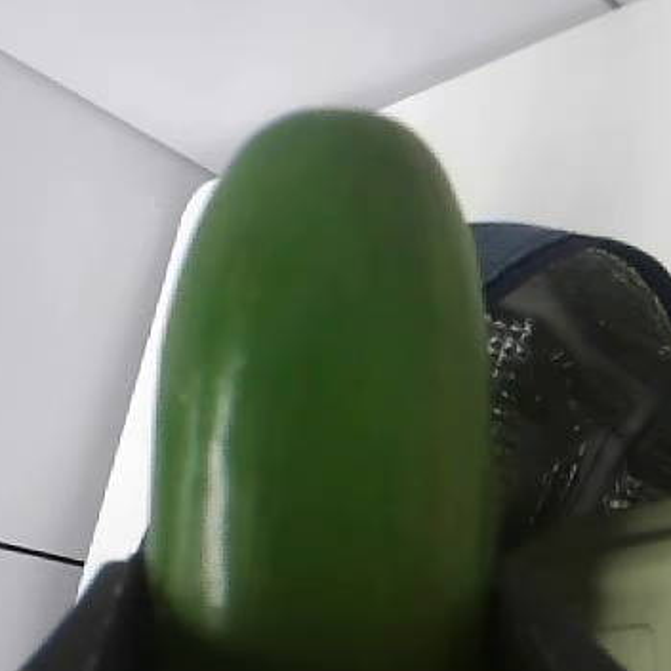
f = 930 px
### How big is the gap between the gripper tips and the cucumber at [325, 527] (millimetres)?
The cucumber at [325, 527] is 31 mm away.

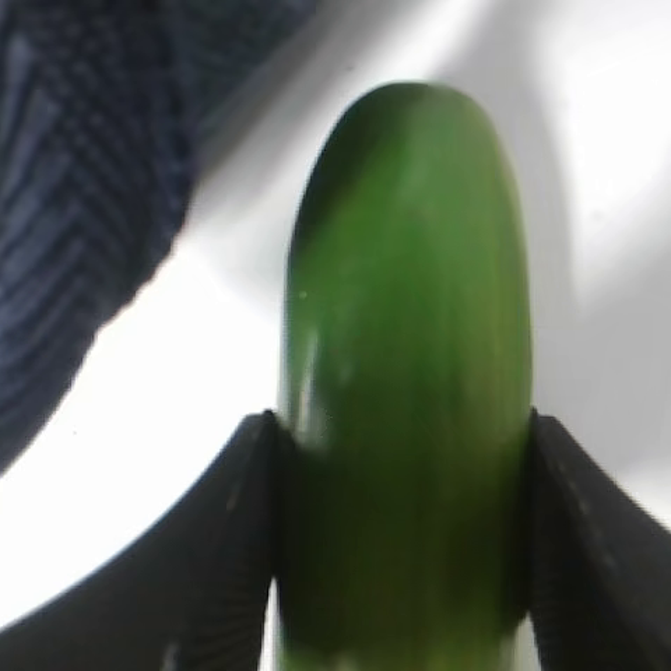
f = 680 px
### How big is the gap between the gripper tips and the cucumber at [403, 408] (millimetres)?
The cucumber at [403, 408] is 32 mm away.

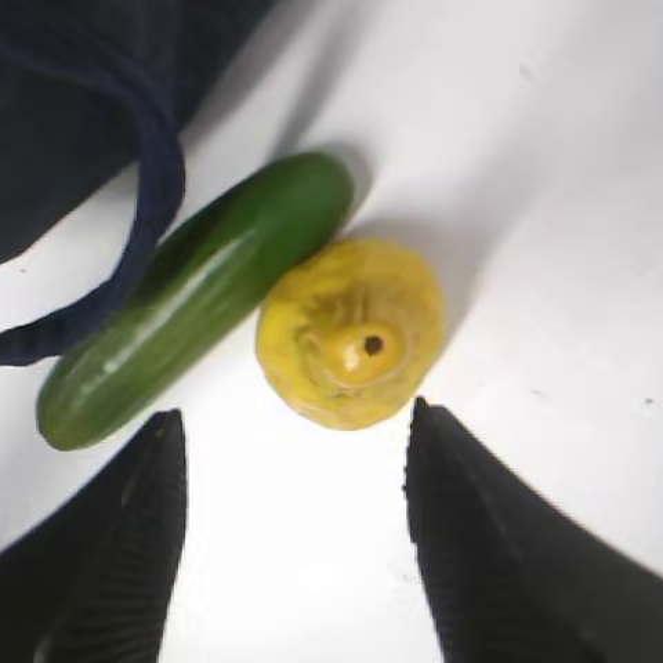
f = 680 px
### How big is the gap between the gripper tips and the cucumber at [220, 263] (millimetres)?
The cucumber at [220, 263] is 147 mm away.

